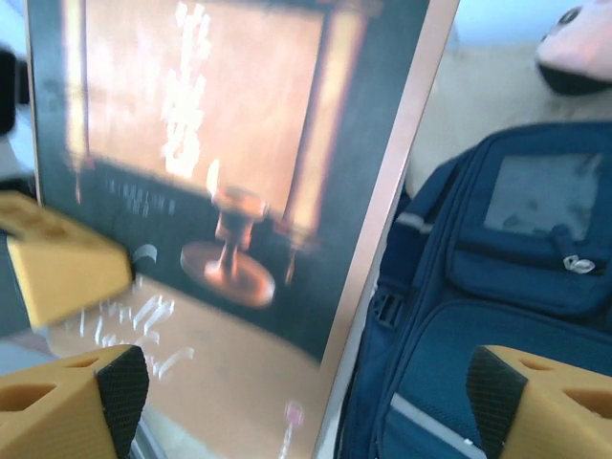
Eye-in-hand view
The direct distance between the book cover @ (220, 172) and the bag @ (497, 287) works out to 10.7 in.
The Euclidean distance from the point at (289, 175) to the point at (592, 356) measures 10.0 in.
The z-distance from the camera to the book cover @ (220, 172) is 4.7 in.
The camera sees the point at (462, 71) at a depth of 21.8 in.
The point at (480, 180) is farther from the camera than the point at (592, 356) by 4.8 in.
